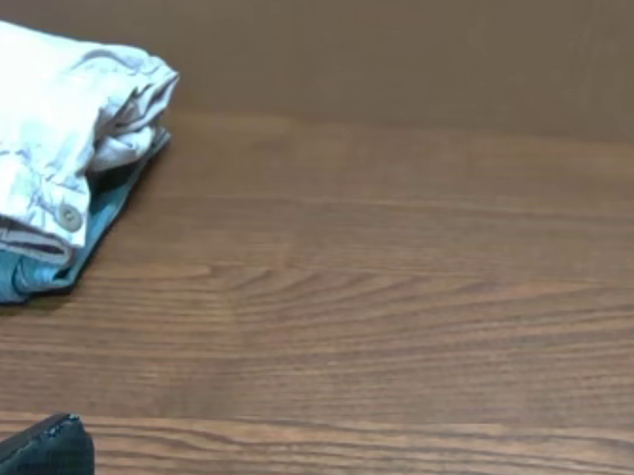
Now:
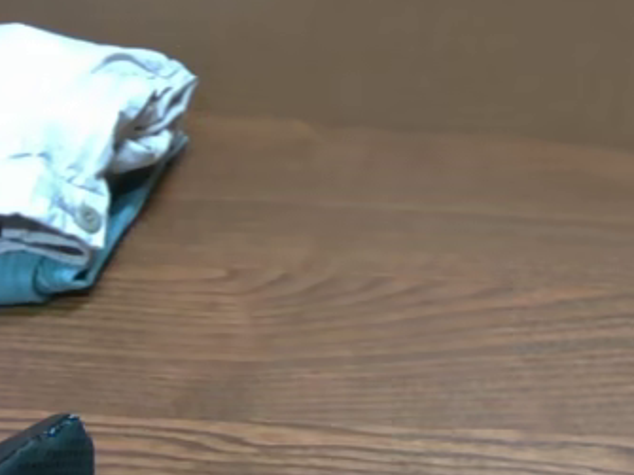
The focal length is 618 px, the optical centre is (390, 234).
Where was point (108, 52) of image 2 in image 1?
[88, 48]
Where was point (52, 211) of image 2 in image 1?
[31, 209]
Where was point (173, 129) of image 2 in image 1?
[154, 126]
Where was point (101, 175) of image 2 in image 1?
[81, 172]
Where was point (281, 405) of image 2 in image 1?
[264, 403]
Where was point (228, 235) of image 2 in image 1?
[211, 232]
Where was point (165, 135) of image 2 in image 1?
[147, 132]
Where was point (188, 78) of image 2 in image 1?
[169, 74]
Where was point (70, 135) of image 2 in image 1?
[49, 132]
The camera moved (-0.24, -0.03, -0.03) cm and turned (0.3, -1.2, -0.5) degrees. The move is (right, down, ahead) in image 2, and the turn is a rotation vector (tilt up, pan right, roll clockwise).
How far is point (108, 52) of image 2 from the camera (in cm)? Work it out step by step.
In image 1: (88, 48)
Lens distortion: small
With the camera's turn undone = (88, 48) rotated by (-0.3, 1.2, 0.5) degrees = (106, 51)
Parallax in x = 106 - 108 = -2 px, too small to triangulate
Estimated depth: about 44.1 cm
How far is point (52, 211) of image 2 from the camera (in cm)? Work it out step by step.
In image 1: (31, 209)
Lens distortion: small
With the camera's turn undone = (31, 209) rotated by (-0.3, 1.2, 0.5) degrees = (48, 209)
Parallax in x = 48 - 52 = -4 px, too small to triangulate
Estimated depth: about 31.8 cm
